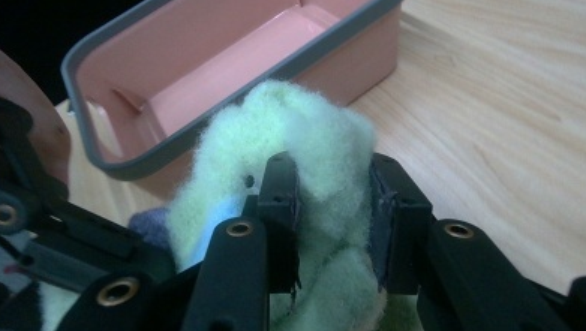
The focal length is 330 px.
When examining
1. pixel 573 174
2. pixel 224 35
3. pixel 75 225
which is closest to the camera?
pixel 75 225

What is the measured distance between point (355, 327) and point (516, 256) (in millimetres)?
170

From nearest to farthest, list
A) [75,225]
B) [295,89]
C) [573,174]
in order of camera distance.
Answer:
[75,225], [295,89], [573,174]

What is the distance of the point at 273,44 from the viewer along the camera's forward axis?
0.366 m

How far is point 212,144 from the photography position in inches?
3.65

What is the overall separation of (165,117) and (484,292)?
1.144 feet

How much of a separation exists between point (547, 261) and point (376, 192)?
174 millimetres

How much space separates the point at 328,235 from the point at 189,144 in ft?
0.494

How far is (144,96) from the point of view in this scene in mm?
365

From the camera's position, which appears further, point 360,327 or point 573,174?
point 573,174

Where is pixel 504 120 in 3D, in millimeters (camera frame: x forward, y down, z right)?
(245, -34, 161)

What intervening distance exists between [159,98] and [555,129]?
0.370m

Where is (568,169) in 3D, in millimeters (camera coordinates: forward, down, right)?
(213, 3, 185)

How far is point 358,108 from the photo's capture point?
28.9cm

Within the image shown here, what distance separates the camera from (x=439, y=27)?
315 mm

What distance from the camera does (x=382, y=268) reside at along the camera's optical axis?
77mm

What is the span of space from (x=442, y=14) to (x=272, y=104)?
1.015 feet

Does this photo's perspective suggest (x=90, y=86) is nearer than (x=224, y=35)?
Yes

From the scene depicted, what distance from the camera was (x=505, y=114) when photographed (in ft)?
0.812

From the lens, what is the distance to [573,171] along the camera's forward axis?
0.212 m

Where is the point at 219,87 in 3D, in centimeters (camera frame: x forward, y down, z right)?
(35.1, -8.4, -7.9)

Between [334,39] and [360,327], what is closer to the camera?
[360,327]

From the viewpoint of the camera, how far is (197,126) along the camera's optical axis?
206 millimetres
